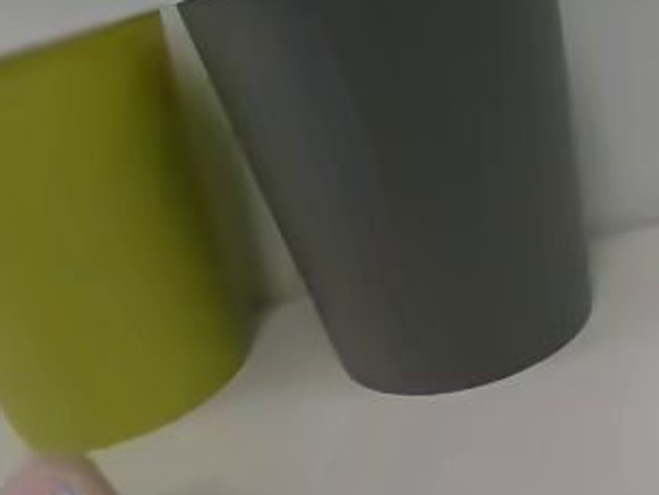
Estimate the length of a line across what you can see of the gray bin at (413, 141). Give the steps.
Real size ~ 16.2 cm
Edge pixels: (272, 210), (568, 121)
Size in the image = sqrt((568 - 272)**2 + (210 - 121)**2) = 309 px
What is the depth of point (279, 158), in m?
0.416
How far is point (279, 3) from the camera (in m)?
0.364
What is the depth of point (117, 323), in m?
0.482
